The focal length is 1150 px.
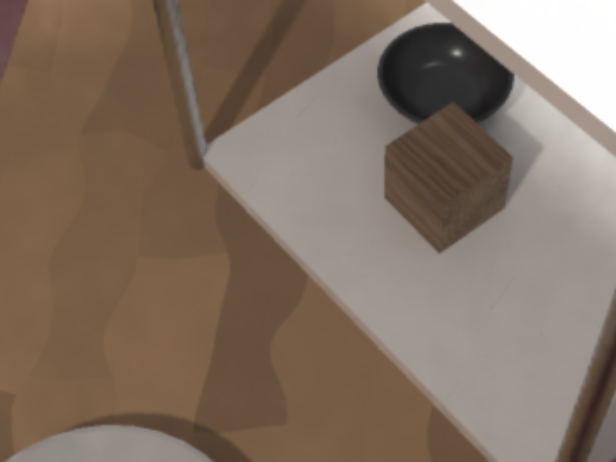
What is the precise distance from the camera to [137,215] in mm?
710

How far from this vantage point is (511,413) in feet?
2.02

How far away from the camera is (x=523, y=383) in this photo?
62.5cm

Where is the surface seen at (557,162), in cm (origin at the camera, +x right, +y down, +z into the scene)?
(15.4, -4.2, 70.4)

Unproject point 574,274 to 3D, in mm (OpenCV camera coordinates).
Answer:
(154, 25, 660)

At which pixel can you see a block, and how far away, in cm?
[446, 176], 63.9 cm

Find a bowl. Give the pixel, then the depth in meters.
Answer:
(441, 74), 0.742 meters

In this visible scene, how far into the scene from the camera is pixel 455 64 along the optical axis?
74.4 cm

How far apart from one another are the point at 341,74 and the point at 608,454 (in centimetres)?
29.8

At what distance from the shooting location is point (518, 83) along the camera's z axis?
2.428 feet

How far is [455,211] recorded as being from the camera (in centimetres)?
64.5

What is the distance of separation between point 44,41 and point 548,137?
345 mm

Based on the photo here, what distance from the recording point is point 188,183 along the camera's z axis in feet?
2.37

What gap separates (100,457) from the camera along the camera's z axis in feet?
2.00
